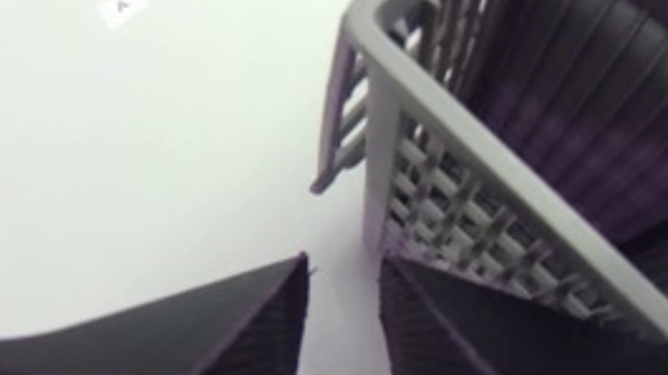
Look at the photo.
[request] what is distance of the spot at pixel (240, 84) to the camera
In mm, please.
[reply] 202 millimetres
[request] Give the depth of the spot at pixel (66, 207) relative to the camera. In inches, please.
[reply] 7.4 inches
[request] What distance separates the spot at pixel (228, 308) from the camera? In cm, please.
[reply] 7.4 centimetres
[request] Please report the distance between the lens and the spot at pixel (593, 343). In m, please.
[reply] 0.058 metres
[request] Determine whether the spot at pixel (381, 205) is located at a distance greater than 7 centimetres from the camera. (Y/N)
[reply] Y
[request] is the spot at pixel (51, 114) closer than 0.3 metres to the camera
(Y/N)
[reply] Y
